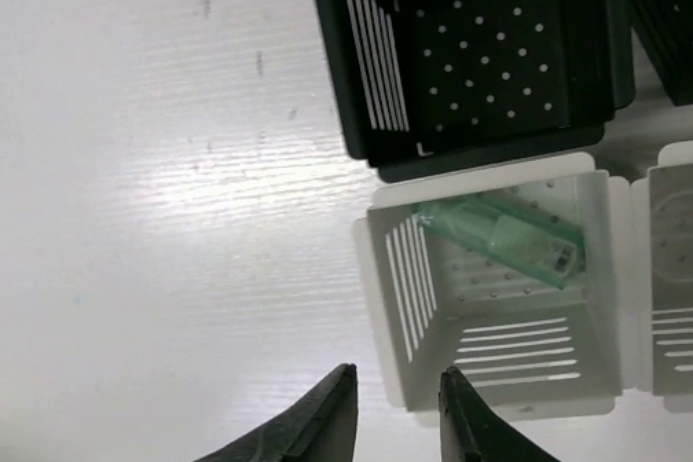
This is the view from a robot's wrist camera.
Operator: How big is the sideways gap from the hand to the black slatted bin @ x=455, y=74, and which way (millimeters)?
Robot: 23 mm to the right
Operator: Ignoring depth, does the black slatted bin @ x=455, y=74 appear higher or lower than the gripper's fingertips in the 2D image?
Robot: higher
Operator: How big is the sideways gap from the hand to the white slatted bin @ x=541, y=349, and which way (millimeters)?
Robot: 57 mm to the right
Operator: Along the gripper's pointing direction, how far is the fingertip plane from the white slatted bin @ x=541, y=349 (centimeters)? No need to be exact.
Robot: ~5 cm
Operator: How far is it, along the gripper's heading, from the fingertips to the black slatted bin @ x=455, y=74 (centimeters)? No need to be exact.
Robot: ~17 cm
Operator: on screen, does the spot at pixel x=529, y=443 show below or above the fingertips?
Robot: below
